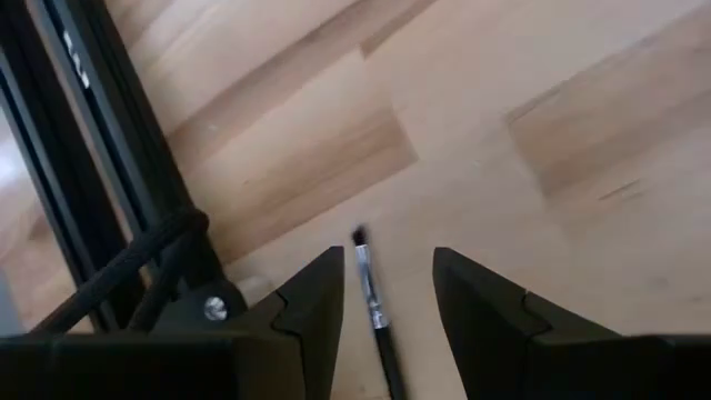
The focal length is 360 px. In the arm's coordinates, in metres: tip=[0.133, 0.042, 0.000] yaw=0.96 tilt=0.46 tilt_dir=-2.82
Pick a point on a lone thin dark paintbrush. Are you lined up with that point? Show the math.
Lone thin dark paintbrush: at (372, 300)
Where the gripper would land: (406, 254)
Gap right in the image: about -0.013 m
Gap up in the image: about -0.019 m
Image right, in the arm's axes = (cos(yaw), sin(yaw)) = (cos(0.96), sin(0.96)) = (0.574, 0.819)
Image up, in the arm's axes = (-sin(yaw), cos(yaw)) = (-0.819, 0.574)
Move = gap right * image right + gap up * image up = -0.013 * (0.574, 0.819) + (-0.019) * (-0.819, 0.574) = (0.008, -0.022) m
New position = tip + move = (0.133, 0.042) + (0.008, -0.022) = (0.141, 0.020) m
Distance to move = sqrt(0.008^2 + (-0.022)^2) = 0.023 m
Lined up (within 0.02 m)? 0.023 >= 0.02, so no
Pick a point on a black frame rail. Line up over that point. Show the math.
Black frame rail: at (136, 159)
Where the gripper would land: (406, 254)
Gap right in the image: about -0.120 m
Gap up in the image: about 0.036 m
Image right, in the arm's axes = (cos(yaw), sin(yaw)) = (cos(0.96), sin(0.96)) = (0.574, 0.819)
Image up, in the arm's axes = (-sin(yaw), cos(yaw)) = (-0.819, 0.574)
Move = gap right * image right + gap up * image up = -0.120 * (0.574, 0.819) + 0.036 * (-0.819, 0.574) = (-0.098, -0.078) m
New position = tip + move = (0.133, 0.042) + (-0.098, -0.078) = (0.035, -0.036) m
Distance to move = sqrt((-0.098)^2 + (-0.078)^2) = 0.125 m
Lined up to begin with (within 0.02 m)? 0.125 >= 0.02, so no
